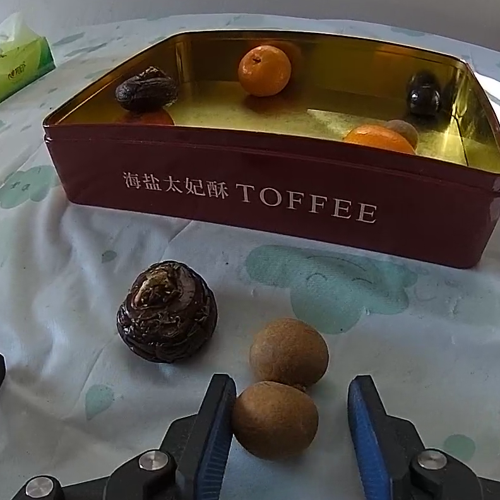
Query: After rotating the picture half a turn, is the green tissue pack @ (14, 57) on the left or right of the small round brown fruit @ (274, 418)?
Result: right
Query: After turning the picture upside down, would the dark wrinkled fruit @ (168, 307) end up nearer the top edge than the small round brown fruit @ (274, 418)?
Result: no
Query: If the small round brown fruit @ (274, 418) had been mistakenly moved to exactly where the green tissue pack @ (14, 57) is, which way would it need to go back in the image, left or right?
Result: right
Query: If you pull the dark wrinkled fruit @ (168, 307) toward the centre of the photo, on which side of it are you, left or right?
Result: right
Query: Rotating the picture 90 degrees counterclockwise, which would sit farther left, the dark wrinkled fruit @ (168, 307) or the small round brown fruit @ (274, 418)?
Result: the dark wrinkled fruit
Query: If this photo were printed across a two-page spread, which page would the dark wrinkled fruit @ (168, 307) be on, right or left?
Result: left
